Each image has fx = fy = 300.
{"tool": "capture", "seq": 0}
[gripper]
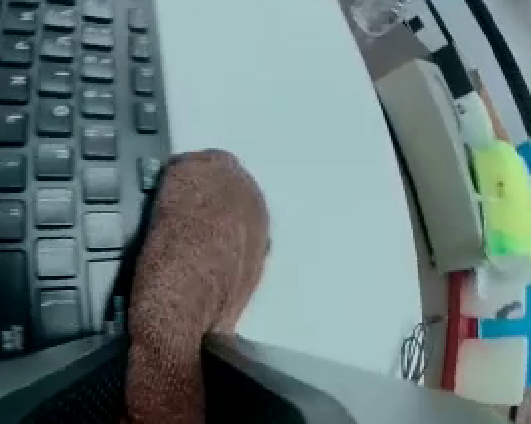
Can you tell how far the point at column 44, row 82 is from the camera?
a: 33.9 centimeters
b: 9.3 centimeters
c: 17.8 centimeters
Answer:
b
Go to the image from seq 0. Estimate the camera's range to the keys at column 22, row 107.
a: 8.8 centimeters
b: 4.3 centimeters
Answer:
a
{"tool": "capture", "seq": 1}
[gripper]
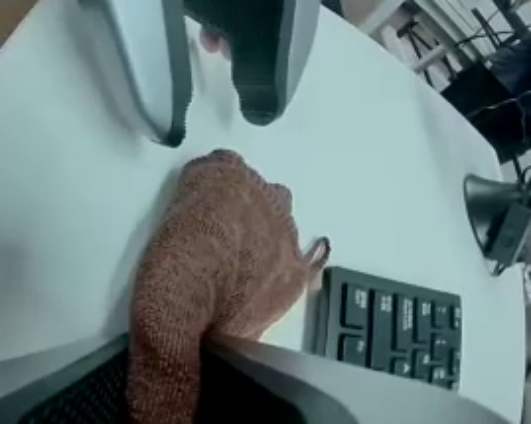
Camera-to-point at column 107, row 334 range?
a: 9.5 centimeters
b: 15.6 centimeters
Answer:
a
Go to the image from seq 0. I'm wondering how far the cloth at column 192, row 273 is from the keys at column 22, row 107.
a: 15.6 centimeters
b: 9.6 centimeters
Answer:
b
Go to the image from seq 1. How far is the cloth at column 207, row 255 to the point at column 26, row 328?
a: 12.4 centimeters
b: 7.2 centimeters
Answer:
b
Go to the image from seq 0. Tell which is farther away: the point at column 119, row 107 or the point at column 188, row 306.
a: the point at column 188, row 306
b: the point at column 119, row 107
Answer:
b
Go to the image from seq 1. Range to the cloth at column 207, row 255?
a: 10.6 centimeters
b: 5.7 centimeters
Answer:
a
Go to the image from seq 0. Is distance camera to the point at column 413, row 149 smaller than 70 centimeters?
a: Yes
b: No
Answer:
a
